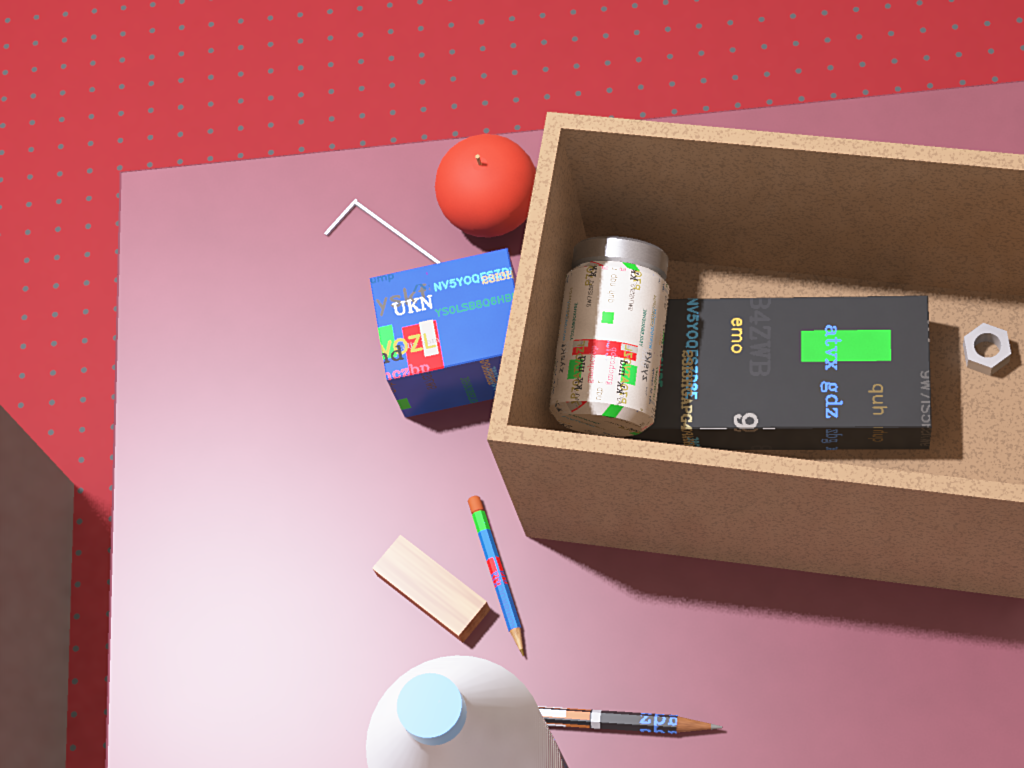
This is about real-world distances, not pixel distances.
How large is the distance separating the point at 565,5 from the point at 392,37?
171mm

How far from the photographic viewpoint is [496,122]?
2.192 meters

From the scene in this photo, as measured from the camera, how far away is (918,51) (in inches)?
85.09

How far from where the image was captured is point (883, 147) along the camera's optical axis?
4.169 ft

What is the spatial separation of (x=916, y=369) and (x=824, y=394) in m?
0.056

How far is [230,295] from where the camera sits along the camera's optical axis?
1480 millimetres

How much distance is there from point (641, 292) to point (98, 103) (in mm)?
1067

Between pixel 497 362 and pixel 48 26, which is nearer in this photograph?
pixel 497 362

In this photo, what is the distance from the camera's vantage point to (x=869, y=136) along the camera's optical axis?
1.463 metres

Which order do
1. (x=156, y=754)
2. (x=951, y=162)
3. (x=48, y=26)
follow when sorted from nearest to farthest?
(x=951, y=162)
(x=156, y=754)
(x=48, y=26)

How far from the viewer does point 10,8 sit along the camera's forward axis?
2.313m

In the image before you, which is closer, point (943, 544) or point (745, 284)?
point (943, 544)

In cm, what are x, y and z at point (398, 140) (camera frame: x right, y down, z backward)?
(-10.9, -23.3, -219.9)

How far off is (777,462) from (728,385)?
16.3 cm

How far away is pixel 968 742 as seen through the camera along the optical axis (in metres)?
1.313

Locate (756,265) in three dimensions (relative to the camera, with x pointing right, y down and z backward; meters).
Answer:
(0.152, -0.074, -1.431)

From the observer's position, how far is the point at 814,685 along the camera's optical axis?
52.64 inches
